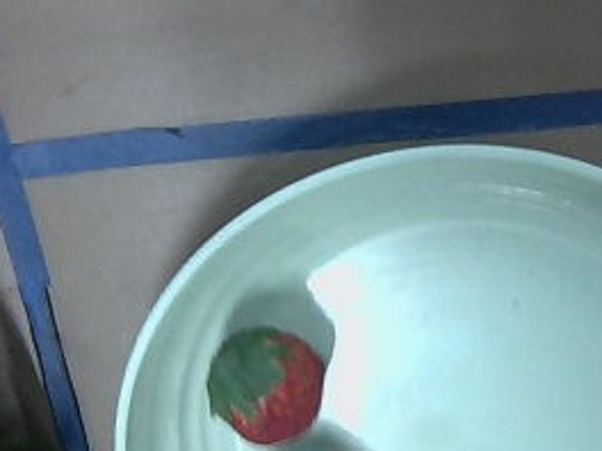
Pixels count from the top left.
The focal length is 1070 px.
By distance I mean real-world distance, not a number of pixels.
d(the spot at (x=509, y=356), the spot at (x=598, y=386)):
2.8 cm
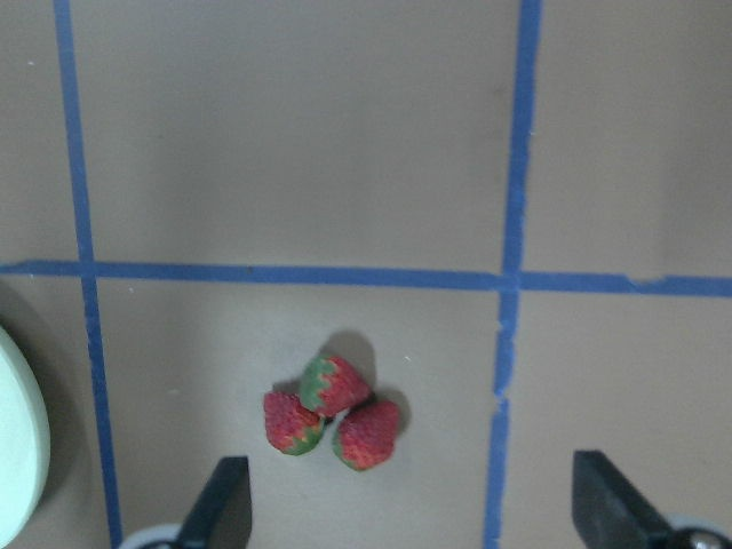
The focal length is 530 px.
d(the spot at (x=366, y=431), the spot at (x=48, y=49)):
26.3 cm
